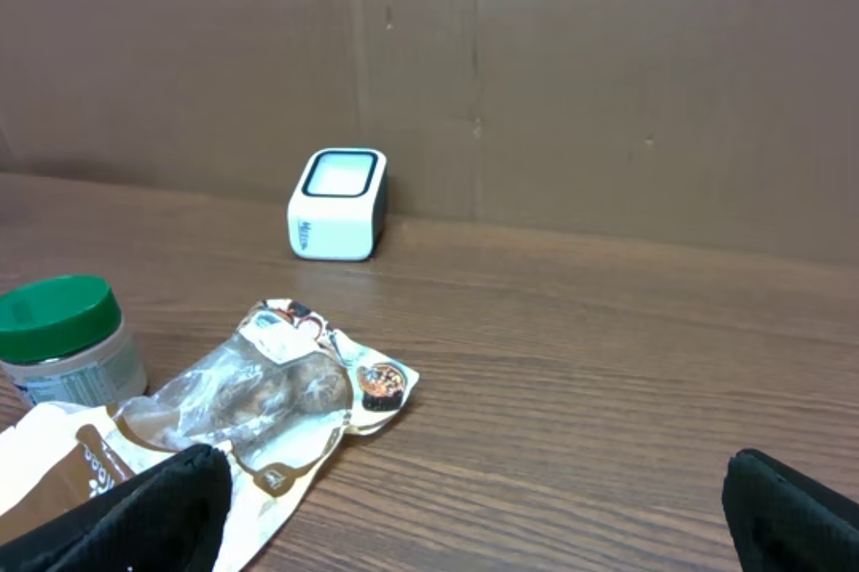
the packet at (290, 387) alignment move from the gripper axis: 121 mm left, 126 mm down
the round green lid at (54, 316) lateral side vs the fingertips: Left
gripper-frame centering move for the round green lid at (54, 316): 251 mm left, 71 mm down
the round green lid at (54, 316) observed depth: 300 mm
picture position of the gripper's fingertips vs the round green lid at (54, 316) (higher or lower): Lower
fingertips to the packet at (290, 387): 264 mm
